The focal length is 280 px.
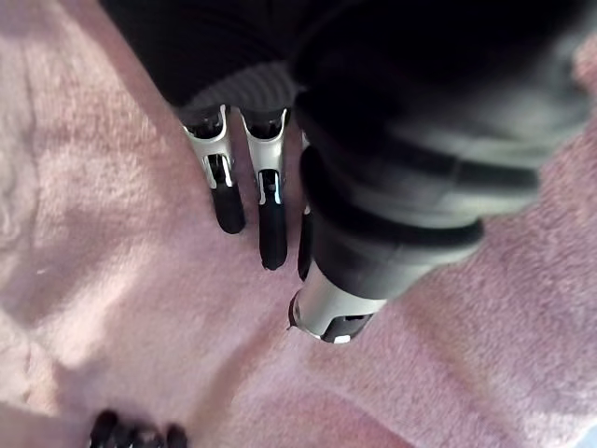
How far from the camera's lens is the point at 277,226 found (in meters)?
0.136

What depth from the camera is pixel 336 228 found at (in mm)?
65

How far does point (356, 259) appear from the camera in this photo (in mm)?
68

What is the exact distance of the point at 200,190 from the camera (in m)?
0.140

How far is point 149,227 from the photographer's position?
140 millimetres

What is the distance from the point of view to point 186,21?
61 mm

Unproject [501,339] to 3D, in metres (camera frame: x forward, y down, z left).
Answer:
(0.133, 0.049, -0.092)

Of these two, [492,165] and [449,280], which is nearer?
[492,165]

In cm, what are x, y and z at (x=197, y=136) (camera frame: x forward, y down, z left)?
(11.6, -4.0, 4.4)

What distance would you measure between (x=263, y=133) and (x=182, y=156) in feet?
0.152

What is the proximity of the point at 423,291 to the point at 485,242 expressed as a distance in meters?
0.036

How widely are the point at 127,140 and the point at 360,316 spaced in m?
0.127

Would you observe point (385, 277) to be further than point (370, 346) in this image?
No

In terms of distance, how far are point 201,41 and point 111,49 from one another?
8.6cm

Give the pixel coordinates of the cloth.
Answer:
(111, 279)

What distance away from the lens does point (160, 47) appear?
0.068 metres

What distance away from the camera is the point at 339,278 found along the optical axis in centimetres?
7.4
